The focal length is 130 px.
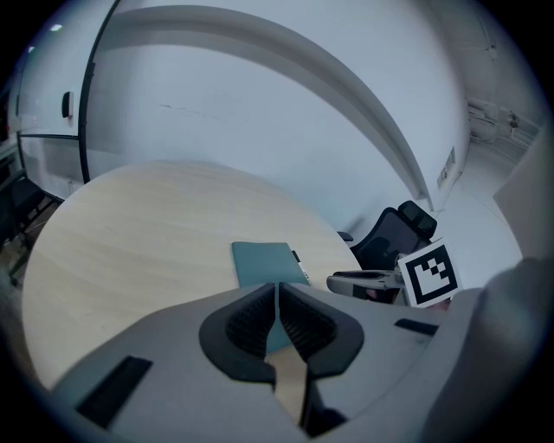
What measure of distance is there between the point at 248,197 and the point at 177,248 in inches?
13.52

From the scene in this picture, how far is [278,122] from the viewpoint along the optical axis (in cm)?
62.6

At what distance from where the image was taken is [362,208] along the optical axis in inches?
47.17

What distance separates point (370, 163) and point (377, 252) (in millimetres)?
769

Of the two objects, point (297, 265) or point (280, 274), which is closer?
point (280, 274)

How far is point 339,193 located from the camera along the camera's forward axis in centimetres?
101.8

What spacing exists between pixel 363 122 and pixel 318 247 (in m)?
0.923

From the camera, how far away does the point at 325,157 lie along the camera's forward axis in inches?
31.78

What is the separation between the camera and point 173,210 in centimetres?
29.6

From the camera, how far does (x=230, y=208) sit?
41.1 cm

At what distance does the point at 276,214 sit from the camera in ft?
1.670

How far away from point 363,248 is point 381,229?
0.781ft

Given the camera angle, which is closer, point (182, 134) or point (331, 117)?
point (182, 134)

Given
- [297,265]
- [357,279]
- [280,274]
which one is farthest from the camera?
[297,265]

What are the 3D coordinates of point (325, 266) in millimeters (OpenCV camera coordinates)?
(151, 141, 384)

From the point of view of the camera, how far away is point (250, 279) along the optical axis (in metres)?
0.247

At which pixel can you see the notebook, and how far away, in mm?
(267, 262), 300 mm

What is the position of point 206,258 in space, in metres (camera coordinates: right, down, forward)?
(-0.147, 0.077, 0.245)
